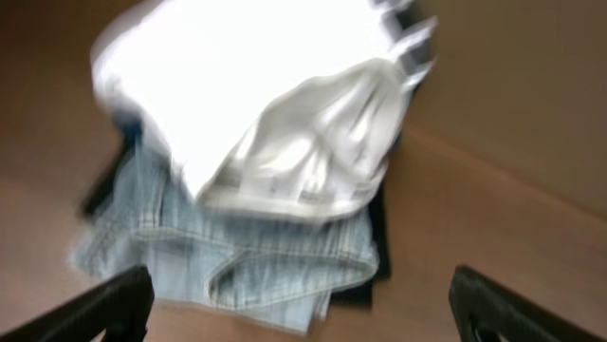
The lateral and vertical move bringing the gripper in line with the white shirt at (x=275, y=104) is two centimetres left and two centimetres up.
